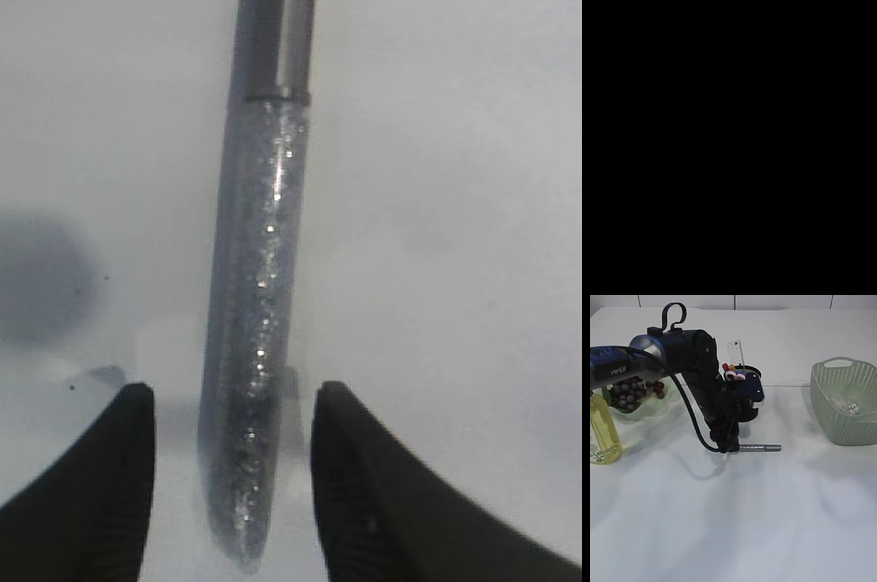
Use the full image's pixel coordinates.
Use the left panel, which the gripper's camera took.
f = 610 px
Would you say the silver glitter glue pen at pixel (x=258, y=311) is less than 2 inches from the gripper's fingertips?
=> Yes
